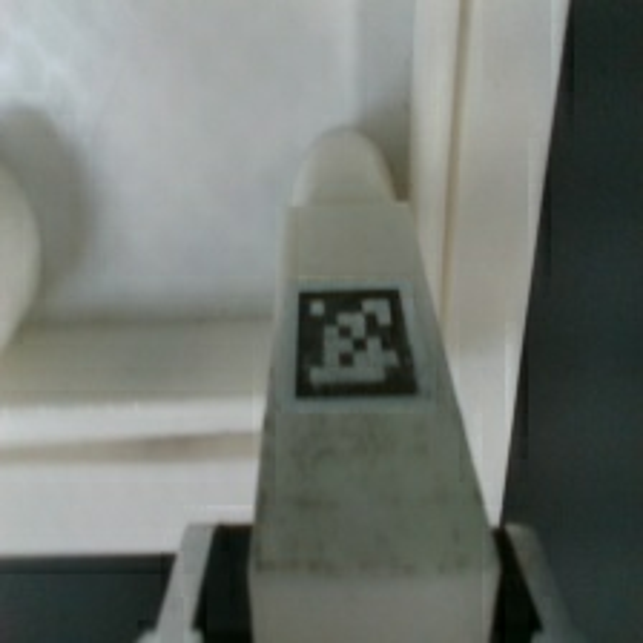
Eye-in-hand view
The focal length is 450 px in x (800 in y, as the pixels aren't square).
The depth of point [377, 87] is 13.0 centimeters.
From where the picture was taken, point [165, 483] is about 13.8 centimeters away.
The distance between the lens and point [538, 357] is 15.5 centimeters.
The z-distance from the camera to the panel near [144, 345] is 14.8 centimeters.
